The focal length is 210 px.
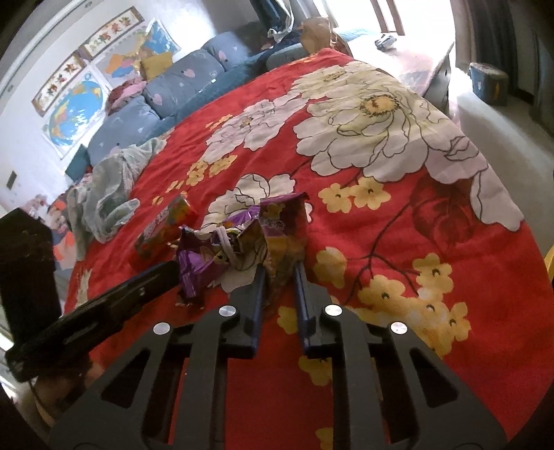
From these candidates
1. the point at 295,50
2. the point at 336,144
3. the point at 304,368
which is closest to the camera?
the point at 304,368

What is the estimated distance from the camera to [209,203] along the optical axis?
0.669ft

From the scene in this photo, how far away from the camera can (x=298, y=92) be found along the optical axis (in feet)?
0.91

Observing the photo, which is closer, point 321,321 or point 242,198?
point 321,321

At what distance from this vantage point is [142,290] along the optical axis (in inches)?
4.61

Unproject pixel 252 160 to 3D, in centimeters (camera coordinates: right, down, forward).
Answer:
(-2.5, -6.0, 21.0)

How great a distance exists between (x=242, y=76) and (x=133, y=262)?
2052mm

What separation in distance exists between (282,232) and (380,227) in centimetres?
5.6

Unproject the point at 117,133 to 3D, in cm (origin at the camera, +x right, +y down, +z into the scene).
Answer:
(-177.0, -96.7, 173.6)

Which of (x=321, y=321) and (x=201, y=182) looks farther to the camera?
(x=201, y=182)

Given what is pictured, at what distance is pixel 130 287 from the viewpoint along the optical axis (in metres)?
0.11

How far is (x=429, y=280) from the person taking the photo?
0.08 m

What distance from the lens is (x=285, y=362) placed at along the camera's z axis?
9.1 centimetres

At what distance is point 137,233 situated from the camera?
0.25 metres

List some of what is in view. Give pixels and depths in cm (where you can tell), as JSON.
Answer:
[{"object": "red floral worktop", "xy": [449, 242], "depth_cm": 8.6}, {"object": "purple snack bag", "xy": [262, 235]}]

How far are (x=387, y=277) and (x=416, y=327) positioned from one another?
30mm

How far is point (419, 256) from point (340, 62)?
0.38m

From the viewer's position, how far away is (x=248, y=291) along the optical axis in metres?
0.09
